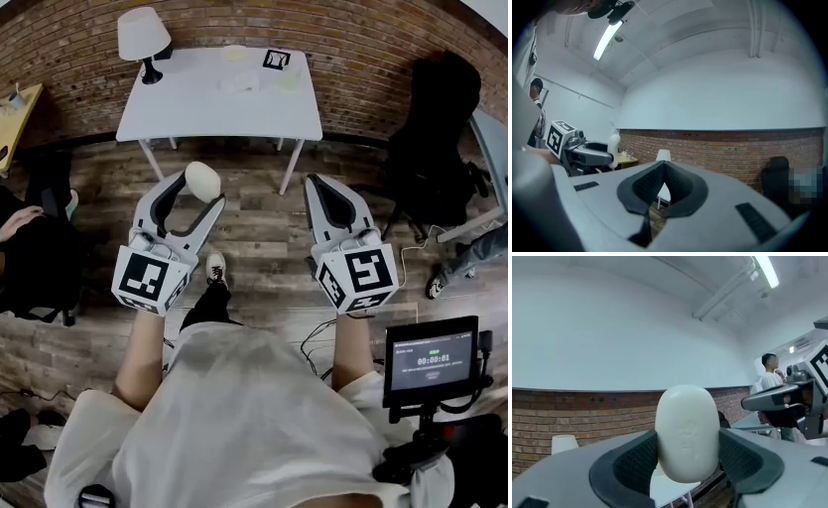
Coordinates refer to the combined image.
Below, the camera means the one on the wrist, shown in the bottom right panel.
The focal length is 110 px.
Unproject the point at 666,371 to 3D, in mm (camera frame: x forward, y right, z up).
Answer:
(1247, -42, 115)

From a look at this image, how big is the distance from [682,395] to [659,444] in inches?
1.88

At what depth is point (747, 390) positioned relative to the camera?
8.283 feet

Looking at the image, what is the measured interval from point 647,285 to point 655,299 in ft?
1.10

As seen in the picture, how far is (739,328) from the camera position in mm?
2858

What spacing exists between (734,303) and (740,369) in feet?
5.17

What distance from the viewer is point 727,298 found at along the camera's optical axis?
4.953 feet

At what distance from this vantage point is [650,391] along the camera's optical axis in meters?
1.16

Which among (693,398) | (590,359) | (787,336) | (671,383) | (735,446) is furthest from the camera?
(787,336)

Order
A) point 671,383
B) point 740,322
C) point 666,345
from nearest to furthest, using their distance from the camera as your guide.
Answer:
point 671,383
point 666,345
point 740,322

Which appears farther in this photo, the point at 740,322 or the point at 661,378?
the point at 740,322

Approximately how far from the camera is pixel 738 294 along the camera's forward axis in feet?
5.87

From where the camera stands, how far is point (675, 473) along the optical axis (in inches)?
3.41

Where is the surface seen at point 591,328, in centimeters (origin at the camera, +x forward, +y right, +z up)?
(93.3, -74.0, 48.1)

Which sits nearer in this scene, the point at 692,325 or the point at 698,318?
the point at 692,325

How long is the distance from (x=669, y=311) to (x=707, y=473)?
1.95 meters

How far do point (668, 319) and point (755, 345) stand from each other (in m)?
2.54

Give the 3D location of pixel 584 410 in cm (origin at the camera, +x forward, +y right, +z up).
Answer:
(86.1, -72.0, -23.9)

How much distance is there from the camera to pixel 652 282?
5.219 ft

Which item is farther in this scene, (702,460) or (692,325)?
(692,325)

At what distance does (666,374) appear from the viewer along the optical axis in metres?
1.23

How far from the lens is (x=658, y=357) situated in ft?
4.11
